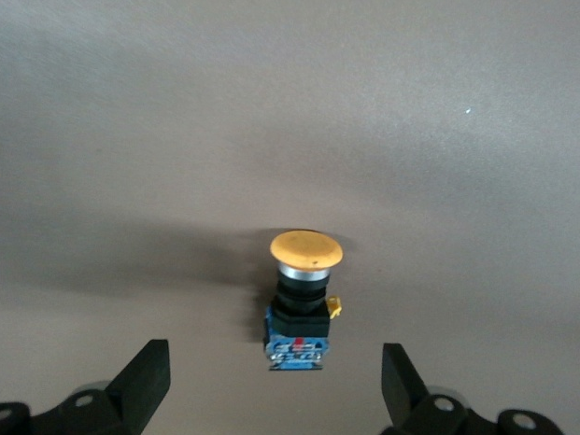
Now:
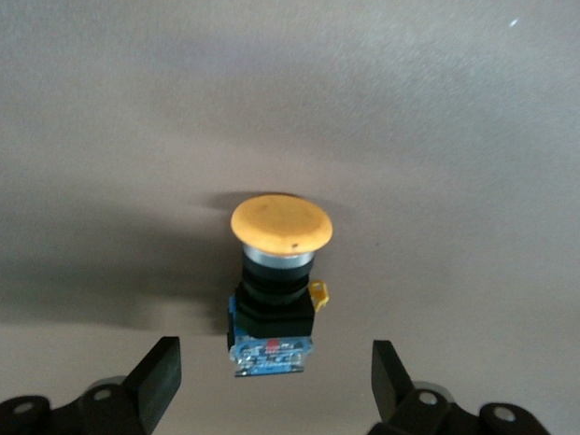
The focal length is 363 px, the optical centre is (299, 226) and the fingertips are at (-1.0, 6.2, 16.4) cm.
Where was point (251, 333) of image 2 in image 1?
[282, 333]
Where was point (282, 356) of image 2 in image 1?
[306, 354]
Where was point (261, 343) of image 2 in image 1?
[290, 342]
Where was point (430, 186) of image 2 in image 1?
[418, 225]
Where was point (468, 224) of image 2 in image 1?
[453, 255]
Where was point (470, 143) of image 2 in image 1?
[446, 193]
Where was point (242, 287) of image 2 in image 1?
[276, 297]
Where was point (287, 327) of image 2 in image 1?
[309, 328]
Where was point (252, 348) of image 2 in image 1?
[283, 345]
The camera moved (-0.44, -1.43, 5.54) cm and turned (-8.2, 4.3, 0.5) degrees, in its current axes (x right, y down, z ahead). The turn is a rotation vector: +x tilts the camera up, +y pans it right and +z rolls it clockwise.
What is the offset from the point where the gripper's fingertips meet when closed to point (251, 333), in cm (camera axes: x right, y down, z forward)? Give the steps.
Same point in image 1: (282, 333)
Lens distortion: small
With the camera's turn undone = (282, 333) rotated by (8.2, -4.3, -0.5) degrees = (256, 279)
Parallax in y = 279 − 333 = -54 px
Pixels from centre = 279 − 226 = 53 px
Depth = (focal length × move down − pixels from centre × move ahead) / parallax = (363 × (-1.43) − 53 × 5.54) / (-54) = (-519.09 − 293.62) / (-54) = -812.71 / (-54) = 15.1 cm
Right of the camera = (x − centre x) × depth / focal length = (251 − 299) × 15.1 / 363 = -2.0 cm
Down from the camera = (y − centre y) × depth / focal length = (333 − 226) × 15.1 / 363 = 4.5 cm
Offset = (right, down, depth) − fingertips = (-2.0, 4.5, 15.1) − (-1.0, 6.2, 16.4) = (-1.0, -1.7, -1.3) cm
Between the fingers? no
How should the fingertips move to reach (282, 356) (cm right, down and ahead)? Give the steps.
Same point in image 1: (306, 354)
Lens distortion: small
With the camera's turn undone = (306, 354) rotated by (8.2, -4.3, -0.5) degrees = (280, 298)
Parallax in y = 298 − 356 = -58 px
Pixels from centre = 298 − 226 = 72 px
Depth = (focal length × move down − pixels from centre × move ahead) / parallax = (363 × (-1.43) − 72 × 5.54) / (-58) = (-519.09 − 398.88) / (-58) = -917.97 / (-58) = 15.8 cm
Right of the camera = (x − centre x) × depth / focal length = (282 − 299) × 15.8 / 363 = -0.7 cm
Down from the camera = (y − centre y) × depth / focal length = (356 − 226) × 15.8 / 363 = 5.7 cm
Offset = (right, down, depth) − fingertips = (-0.7, 5.7, 15.8) − (-1.0, 6.2, 16.4) = (0.3, -0.5, -0.6) cm
Between the fingers? yes
